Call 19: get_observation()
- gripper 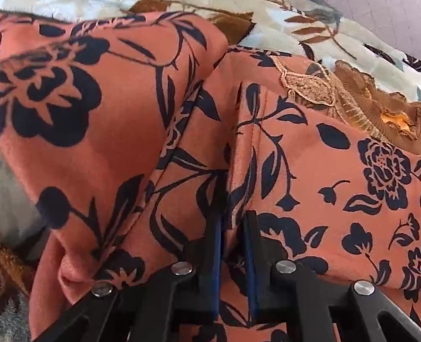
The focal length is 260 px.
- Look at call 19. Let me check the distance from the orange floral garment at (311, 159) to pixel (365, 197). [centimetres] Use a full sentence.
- The vector from the orange floral garment at (311, 159) to pixel (365, 197) has a length of 5.2 cm.
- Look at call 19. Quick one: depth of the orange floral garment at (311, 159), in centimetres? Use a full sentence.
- Seen from the camera, the orange floral garment at (311, 159) lies at a depth of 15.9 cm.
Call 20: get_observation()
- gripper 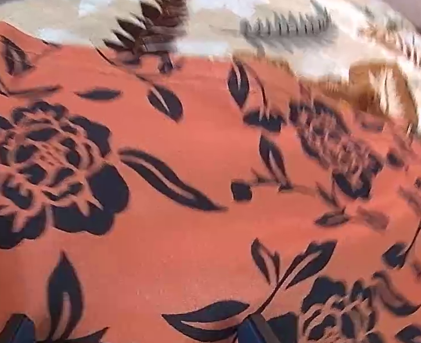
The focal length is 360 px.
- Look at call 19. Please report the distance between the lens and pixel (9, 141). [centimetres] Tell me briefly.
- The z-distance from the camera to pixel (9, 141) is 5.5 cm.
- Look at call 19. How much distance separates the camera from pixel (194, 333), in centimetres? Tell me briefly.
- The camera is separated from pixel (194, 333) by 9.8 cm.
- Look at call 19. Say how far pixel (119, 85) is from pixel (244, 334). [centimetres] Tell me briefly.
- The 3D distance between pixel (119, 85) and pixel (244, 334) comes to 12.2 cm.
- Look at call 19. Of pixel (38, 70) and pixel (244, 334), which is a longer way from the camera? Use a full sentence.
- Between pixel (244, 334) and pixel (38, 70), the one that lies farther from the camera is pixel (244, 334).
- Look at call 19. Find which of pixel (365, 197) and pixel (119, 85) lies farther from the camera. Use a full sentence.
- Looking at pixel (365, 197) and pixel (119, 85), the one further back is pixel (365, 197).
